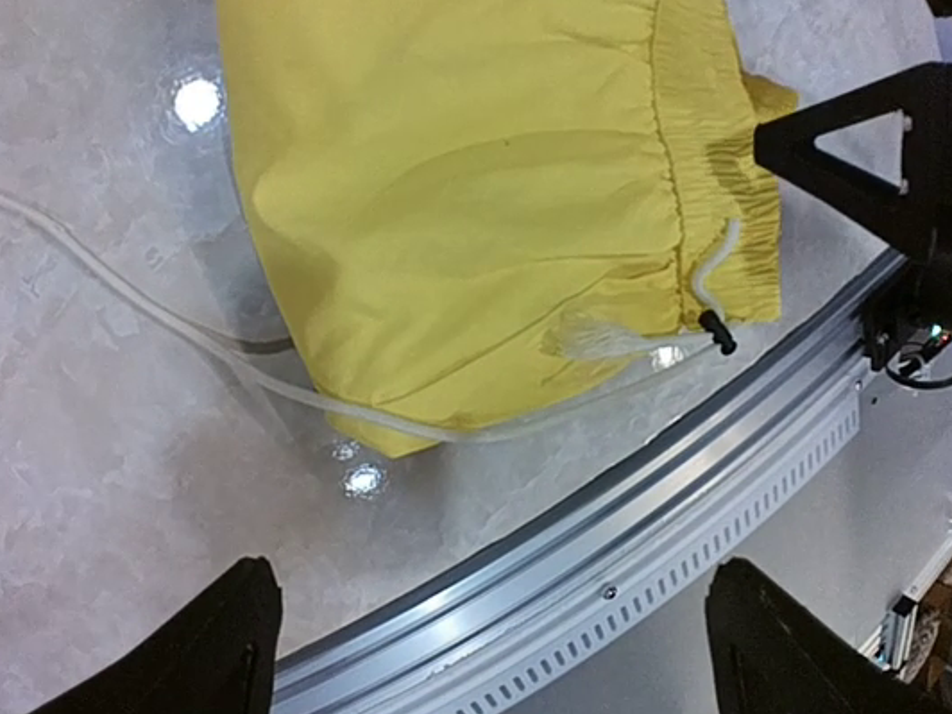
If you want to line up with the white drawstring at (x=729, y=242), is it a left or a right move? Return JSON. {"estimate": "right"}
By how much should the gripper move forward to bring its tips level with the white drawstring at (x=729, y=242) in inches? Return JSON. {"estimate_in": 7.0}
